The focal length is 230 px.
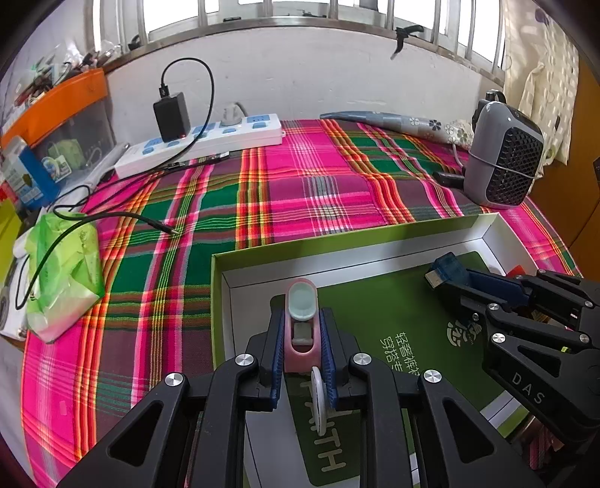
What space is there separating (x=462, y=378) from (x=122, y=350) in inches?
8.89

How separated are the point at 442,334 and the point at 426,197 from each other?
15.0cm

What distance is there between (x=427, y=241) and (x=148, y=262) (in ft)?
0.725

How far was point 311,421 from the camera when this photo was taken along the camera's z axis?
0.315ft

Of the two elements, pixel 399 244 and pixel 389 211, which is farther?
pixel 389 211

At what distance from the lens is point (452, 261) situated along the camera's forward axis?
0.459 feet

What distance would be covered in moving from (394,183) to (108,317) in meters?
0.287

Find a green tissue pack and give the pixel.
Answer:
[63,274]

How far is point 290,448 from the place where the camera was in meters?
0.086

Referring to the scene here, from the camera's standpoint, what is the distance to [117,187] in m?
0.245

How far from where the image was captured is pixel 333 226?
184 millimetres

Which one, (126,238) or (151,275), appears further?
(126,238)

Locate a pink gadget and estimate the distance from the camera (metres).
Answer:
(301, 315), 0.110 metres

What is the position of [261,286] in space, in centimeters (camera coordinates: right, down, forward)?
(-2.4, 2.0, 14.6)

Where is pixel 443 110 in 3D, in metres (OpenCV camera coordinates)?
(0.407, -0.409, 0.460)

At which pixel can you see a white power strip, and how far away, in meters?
(210, 140), 0.259 meters

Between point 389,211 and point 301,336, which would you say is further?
point 389,211

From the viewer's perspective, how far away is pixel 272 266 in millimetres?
137

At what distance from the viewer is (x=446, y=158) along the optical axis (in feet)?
0.953

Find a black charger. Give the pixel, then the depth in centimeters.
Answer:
(170, 116), 23.3 centimeters

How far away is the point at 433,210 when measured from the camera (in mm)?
203
